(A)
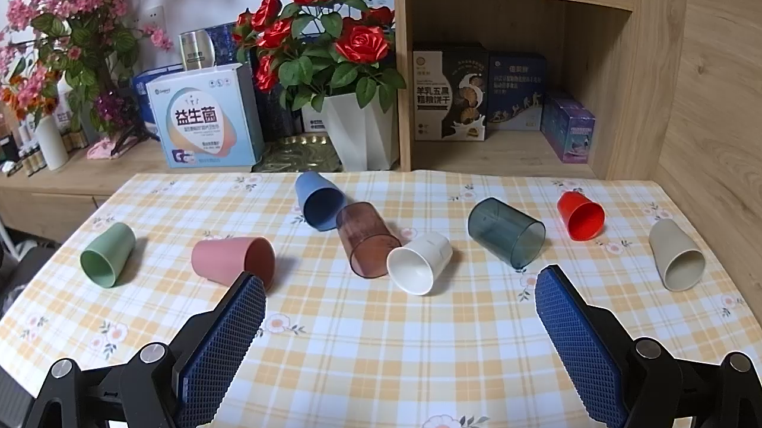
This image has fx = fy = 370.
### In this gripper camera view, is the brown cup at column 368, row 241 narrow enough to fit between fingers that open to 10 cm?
Yes.

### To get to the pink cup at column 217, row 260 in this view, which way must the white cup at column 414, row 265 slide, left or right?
Left.

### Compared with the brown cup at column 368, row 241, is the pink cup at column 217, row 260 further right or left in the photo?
Left.

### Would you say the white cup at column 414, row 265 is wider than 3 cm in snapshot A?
Yes.

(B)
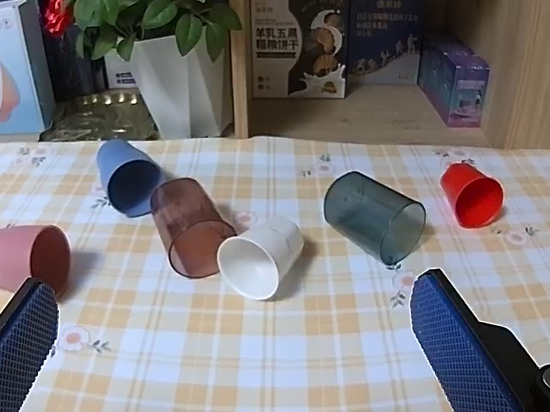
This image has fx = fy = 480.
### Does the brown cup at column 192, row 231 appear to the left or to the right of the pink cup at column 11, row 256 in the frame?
Right.

